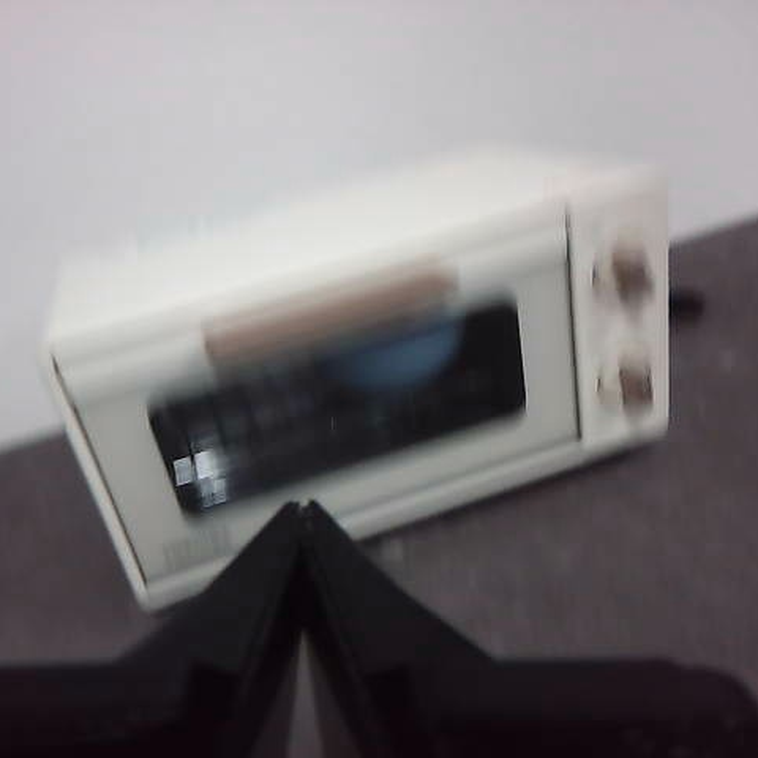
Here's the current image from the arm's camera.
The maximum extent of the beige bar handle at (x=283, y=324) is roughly 14.3 cm.
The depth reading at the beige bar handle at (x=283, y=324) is 38.3 cm.
